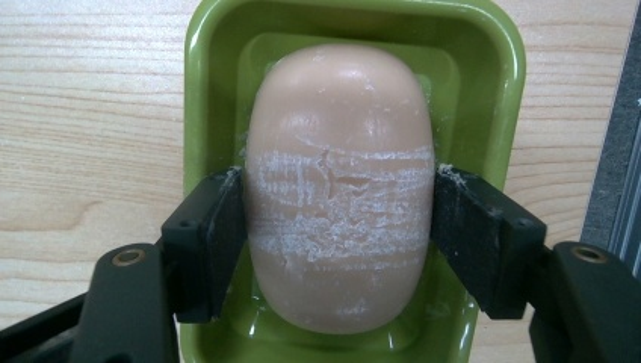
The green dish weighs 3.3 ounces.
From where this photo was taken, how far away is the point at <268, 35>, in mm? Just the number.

106

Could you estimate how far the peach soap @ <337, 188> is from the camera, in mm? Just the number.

79

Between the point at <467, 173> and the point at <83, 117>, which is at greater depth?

point at <83, 117>

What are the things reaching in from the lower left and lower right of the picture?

They are the dark fingers of a gripper.

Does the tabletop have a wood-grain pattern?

Yes, the pale tabletop has a wood-grain pattern.

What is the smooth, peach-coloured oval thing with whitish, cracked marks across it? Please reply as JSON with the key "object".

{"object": "bar of soap"}

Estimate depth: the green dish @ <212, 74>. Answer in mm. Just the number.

92

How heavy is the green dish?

3.3 ounces

